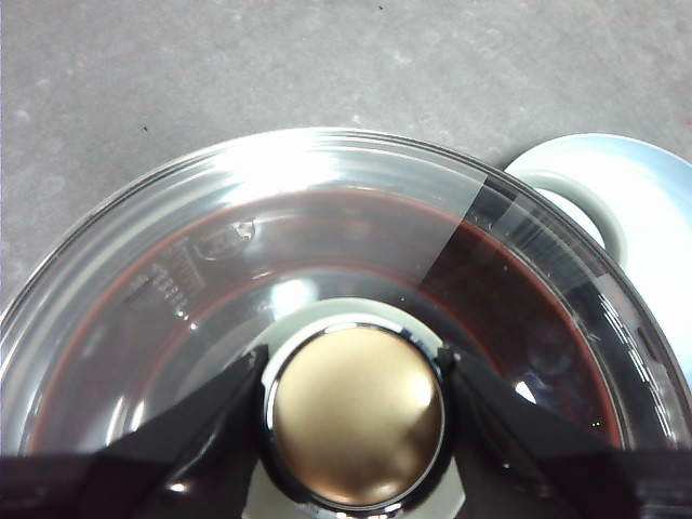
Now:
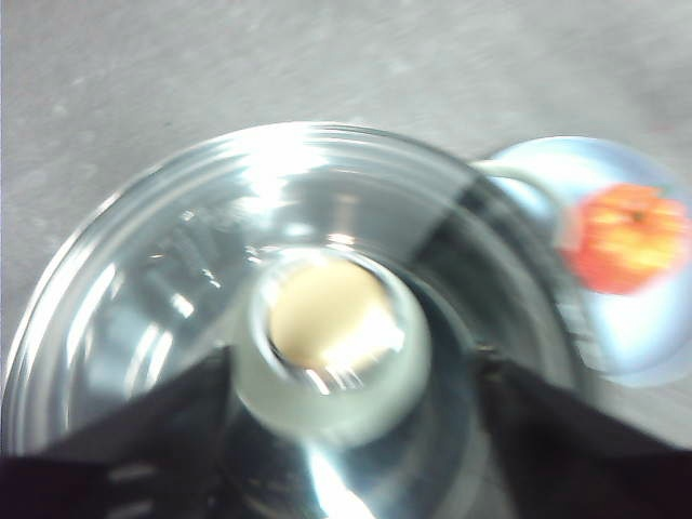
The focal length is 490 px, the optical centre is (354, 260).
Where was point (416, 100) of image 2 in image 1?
[421, 95]
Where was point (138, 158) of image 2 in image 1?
[113, 168]
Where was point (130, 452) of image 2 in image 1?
on the gripper
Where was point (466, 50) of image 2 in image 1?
[473, 39]
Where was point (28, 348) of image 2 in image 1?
out of view
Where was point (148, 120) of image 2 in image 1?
[123, 124]
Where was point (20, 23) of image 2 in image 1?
out of view
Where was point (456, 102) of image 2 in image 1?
[465, 96]
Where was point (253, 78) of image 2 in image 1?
[239, 74]
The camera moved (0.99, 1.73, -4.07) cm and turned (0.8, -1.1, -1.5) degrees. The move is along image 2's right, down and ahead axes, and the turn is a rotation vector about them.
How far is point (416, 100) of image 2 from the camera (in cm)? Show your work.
Match in image 1: (421, 95)
Lens distortion: small
Without the rotation = (421, 95) rotated by (-0.8, 1.1, 1.5) degrees = (434, 104)
Parallax in x = 434 - 416 = 18 px
Pixels from centre = 434 - 354 = 80 px
Depth = (focal length · move right - pixels from centre · move ahead) / parallax = (490 · 0.99 - 80 · (-4.07)) / 18 = (485.1 - (-325.6)) / 18 = 810.7 / 18 = 45.0 cm
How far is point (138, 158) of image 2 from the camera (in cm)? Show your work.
Match in image 1: (113, 168)
Lens distortion: small
Without the rotation = (113, 168) rotated by (-0.8, 1.1, 1.5) degrees = (128, 170)
Parallax in y = 170 - 158 = 12 px
Pixels from centre = 170 - 260 = -90 px
Depth = (focal length · move down - pixels from centre · move ahead) / parallax = (490 · 1.73 - (-90) · (-4.07)) / 12 = (847.7 - 366.3) / 12 = 481.4 / 12 = 40.1 cm
